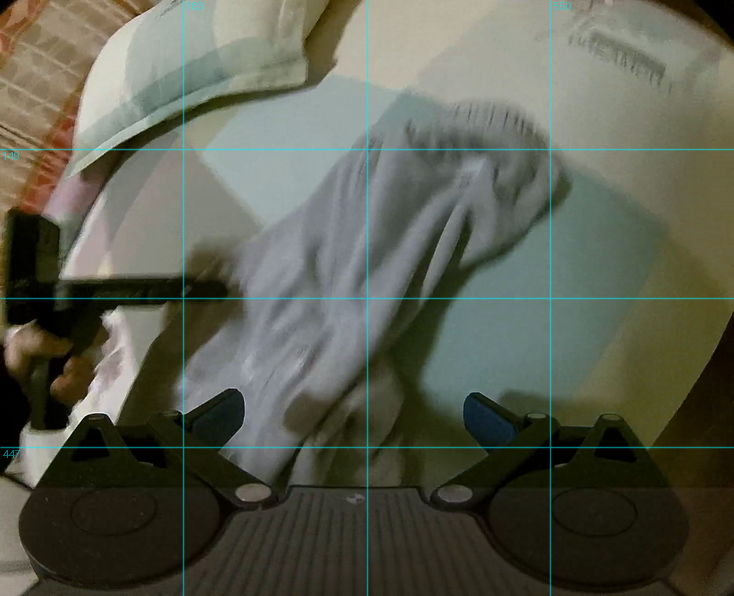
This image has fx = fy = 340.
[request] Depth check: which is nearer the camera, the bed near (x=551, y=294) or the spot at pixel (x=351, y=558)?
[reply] The spot at pixel (x=351, y=558).
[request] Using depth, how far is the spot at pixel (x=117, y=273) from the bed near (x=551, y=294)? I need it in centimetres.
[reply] Around 55.2 centimetres.
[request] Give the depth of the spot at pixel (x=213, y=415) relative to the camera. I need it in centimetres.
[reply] Around 10.3 centimetres.
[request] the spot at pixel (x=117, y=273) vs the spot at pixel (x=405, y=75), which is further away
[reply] The spot at pixel (x=117, y=273).
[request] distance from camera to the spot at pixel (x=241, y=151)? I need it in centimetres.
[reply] Around 34.5 centimetres.
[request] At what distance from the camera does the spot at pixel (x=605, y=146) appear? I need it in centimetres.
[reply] Around 16.1 centimetres.
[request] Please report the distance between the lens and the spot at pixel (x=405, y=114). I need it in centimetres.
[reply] Around 24.4 centimetres.
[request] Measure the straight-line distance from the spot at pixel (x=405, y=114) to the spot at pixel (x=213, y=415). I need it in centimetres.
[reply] Around 25.9 centimetres.
